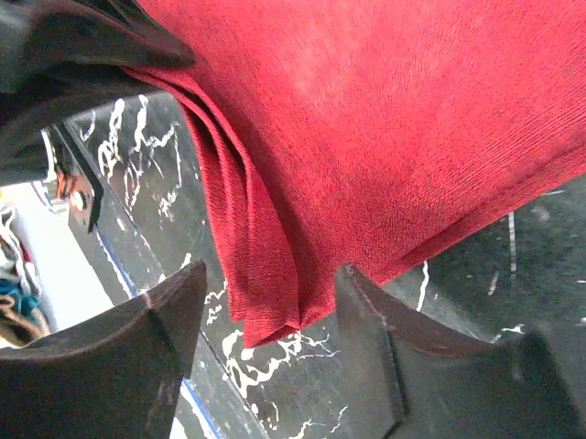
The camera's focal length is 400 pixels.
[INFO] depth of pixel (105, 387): 6.7 centimeters
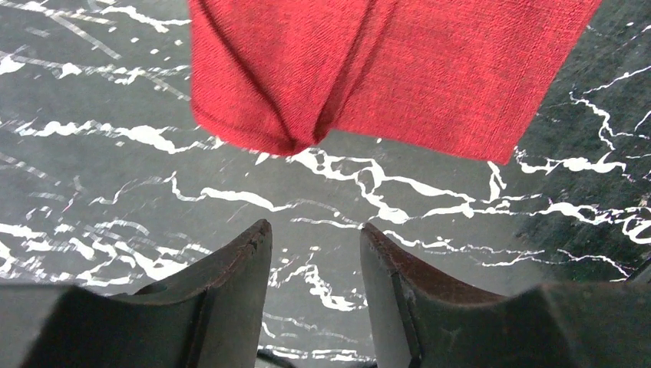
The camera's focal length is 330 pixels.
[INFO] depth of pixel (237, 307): 8.9 centimeters
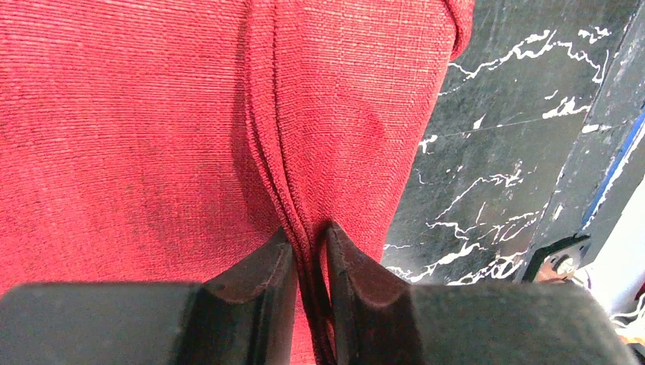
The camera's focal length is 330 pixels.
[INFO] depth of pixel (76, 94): 9.3 centimeters
